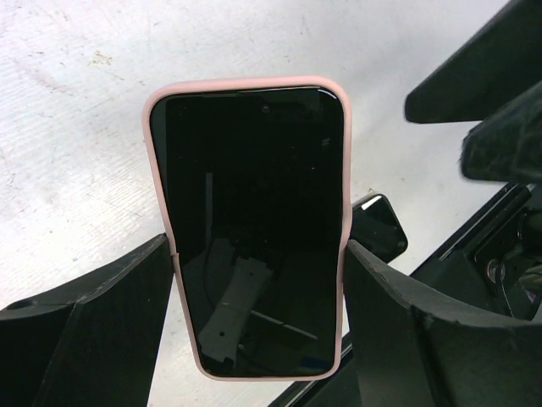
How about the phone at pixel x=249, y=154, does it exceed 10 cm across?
No.
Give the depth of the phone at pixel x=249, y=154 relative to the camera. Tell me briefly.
Looks like 12.3 cm.
